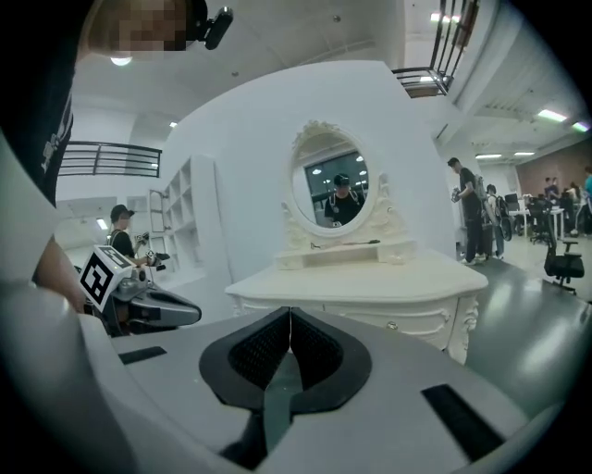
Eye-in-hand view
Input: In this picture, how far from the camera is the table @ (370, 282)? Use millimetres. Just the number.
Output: 418
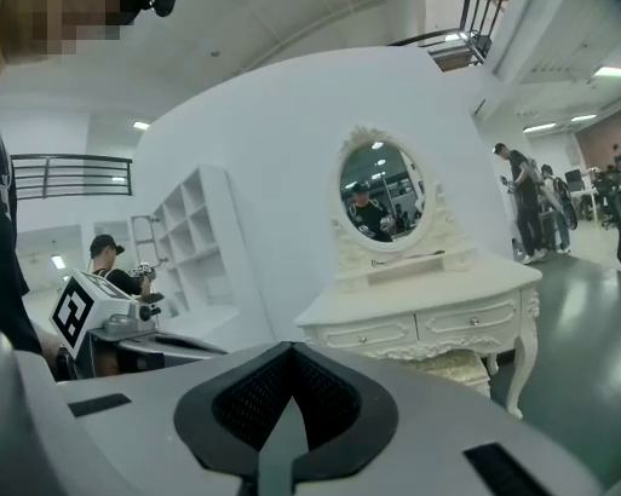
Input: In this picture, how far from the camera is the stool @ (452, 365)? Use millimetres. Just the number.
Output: 581
